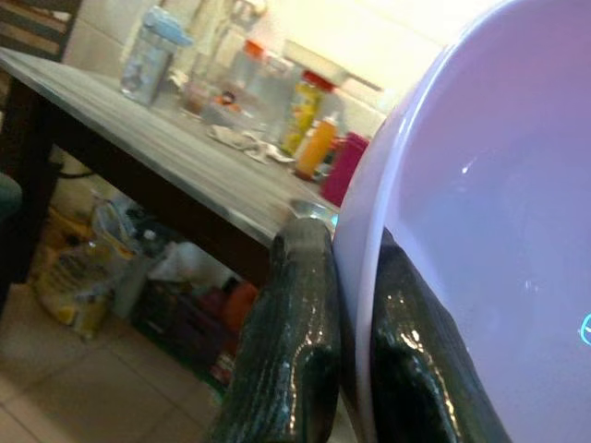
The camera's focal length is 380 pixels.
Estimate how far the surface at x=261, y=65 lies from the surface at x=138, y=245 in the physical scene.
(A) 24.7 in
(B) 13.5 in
(A)
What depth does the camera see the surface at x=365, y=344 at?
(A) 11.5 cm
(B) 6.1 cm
(B)
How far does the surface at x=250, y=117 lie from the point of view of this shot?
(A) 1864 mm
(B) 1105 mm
(B)
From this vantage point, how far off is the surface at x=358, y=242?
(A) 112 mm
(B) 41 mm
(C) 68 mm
(C)
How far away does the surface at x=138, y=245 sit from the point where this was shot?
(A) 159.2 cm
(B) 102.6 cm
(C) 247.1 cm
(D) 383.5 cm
(B)
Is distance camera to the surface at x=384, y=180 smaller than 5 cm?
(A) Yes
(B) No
(B)
